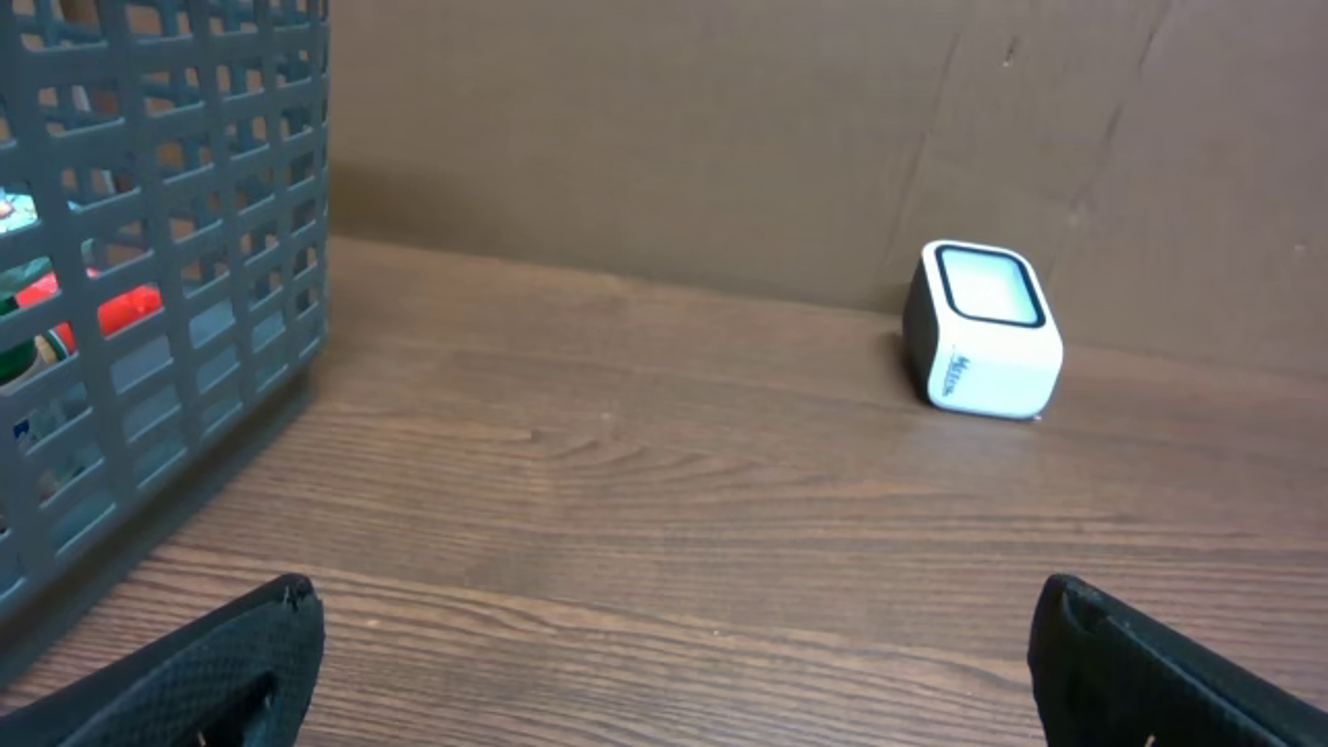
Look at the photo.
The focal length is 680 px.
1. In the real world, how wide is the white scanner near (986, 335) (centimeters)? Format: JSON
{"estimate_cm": 12}
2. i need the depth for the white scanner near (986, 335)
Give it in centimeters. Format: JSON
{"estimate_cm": 47}
